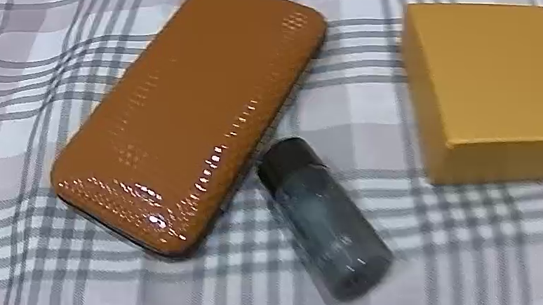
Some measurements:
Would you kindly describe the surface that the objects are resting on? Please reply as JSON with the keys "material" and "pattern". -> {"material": "fabric", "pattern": "plaid"}
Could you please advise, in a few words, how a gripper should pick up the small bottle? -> Gently, around its sides
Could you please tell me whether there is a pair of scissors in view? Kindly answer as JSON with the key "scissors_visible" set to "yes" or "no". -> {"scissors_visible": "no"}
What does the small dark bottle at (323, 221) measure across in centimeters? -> 2.7 cm.
